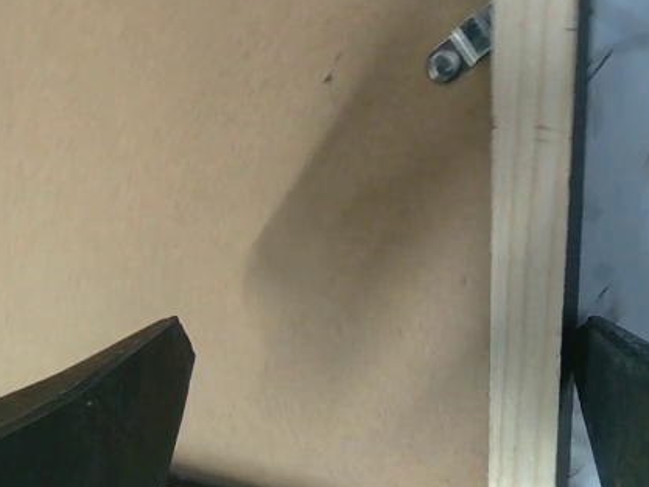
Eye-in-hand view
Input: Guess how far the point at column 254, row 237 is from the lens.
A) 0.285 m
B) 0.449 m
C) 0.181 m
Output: C) 0.181 m
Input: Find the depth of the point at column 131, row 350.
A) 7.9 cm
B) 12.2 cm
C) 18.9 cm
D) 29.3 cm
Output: B) 12.2 cm
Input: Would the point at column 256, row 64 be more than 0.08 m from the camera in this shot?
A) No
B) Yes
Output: B) Yes
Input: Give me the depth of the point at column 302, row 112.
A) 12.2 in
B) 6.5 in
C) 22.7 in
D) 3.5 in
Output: B) 6.5 in
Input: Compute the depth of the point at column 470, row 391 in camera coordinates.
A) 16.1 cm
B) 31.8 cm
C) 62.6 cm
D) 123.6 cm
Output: A) 16.1 cm
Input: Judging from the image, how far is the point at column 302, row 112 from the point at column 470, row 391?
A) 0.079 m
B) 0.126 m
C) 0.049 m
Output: A) 0.079 m
